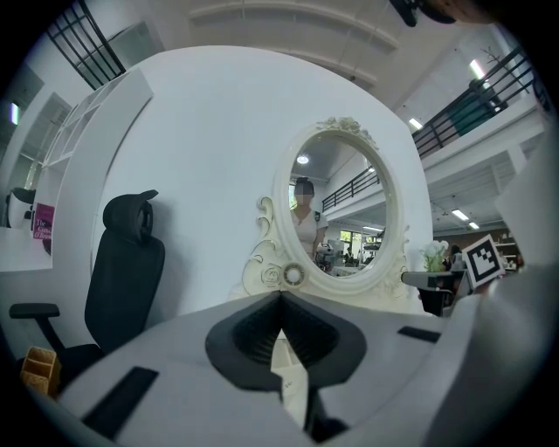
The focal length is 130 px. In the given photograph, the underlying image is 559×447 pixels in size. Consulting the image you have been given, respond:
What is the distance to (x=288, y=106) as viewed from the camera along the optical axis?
486 mm

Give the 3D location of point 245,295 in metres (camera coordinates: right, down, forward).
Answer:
(-0.096, 0.208, 0.353)

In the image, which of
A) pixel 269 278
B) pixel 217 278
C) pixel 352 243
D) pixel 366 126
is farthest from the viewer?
pixel 366 126

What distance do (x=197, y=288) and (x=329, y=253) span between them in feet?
1.520

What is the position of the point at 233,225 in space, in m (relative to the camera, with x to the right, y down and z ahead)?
(-0.147, 0.004, 0.416)

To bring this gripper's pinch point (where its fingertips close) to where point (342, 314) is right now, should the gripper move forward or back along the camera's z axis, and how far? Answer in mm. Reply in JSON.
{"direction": "back", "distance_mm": 47}

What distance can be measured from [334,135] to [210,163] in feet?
1.667

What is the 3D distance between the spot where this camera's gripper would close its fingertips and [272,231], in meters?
0.280

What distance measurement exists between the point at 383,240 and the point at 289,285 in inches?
17.01

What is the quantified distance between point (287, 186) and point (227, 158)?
0.251 meters

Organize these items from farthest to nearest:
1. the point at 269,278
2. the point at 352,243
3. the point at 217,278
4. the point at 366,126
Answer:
the point at 366,126 > the point at 352,243 > the point at 217,278 > the point at 269,278

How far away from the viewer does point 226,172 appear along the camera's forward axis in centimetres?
43.3

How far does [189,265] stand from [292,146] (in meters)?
0.542

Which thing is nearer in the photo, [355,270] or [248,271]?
[248,271]

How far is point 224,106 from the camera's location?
467 millimetres

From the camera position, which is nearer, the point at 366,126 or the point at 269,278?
the point at 269,278

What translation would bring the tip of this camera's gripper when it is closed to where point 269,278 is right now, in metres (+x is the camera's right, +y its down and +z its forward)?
(-0.034, 0.099, 0.241)

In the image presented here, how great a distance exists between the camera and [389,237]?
43.9cm

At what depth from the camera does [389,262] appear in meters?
0.403

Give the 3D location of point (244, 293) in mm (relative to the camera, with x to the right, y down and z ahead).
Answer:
(-98, 203, 353)

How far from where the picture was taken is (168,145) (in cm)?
42.9

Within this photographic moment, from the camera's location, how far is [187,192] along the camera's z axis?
0.415 meters

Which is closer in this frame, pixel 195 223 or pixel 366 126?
pixel 195 223

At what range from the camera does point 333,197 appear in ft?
1.510

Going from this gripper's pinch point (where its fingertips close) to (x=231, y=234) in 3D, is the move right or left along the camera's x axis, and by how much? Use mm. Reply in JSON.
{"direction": "left", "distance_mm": 163}

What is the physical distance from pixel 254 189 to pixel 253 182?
0.029 meters

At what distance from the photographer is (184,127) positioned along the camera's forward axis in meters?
0.444
